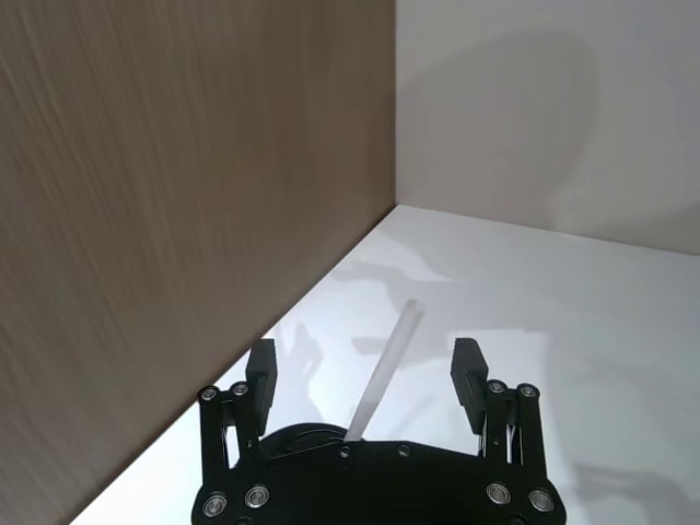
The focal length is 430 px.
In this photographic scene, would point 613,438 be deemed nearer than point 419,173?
Yes

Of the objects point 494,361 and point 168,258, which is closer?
point 168,258

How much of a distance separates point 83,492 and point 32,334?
0.457 feet

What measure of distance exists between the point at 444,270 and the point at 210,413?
0.466 metres

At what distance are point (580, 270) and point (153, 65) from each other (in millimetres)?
531

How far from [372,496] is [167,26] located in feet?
1.008

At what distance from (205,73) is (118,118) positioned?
3.18 inches

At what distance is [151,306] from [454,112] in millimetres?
476

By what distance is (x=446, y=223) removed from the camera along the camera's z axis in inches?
26.69

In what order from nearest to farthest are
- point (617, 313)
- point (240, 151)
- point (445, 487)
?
1. point (445, 487)
2. point (240, 151)
3. point (617, 313)

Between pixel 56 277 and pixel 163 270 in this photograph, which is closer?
pixel 56 277

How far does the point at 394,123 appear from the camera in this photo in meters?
0.643

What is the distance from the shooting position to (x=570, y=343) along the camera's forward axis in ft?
1.457

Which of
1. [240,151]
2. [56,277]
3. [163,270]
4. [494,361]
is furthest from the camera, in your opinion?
[494,361]

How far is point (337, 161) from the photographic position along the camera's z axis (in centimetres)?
52.4

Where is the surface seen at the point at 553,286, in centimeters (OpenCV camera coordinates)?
(25.5, 2.6, 53.3)

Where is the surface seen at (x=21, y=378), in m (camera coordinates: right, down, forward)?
(-0.195, 0.068, 0.254)

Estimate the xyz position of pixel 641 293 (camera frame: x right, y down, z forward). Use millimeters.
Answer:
(353, 35, 514)

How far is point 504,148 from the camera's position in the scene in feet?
1.975

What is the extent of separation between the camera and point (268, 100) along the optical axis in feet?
1.275

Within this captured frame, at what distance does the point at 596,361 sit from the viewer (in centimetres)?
42.2

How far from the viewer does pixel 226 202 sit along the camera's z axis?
373 millimetres

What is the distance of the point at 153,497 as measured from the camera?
1.003 ft
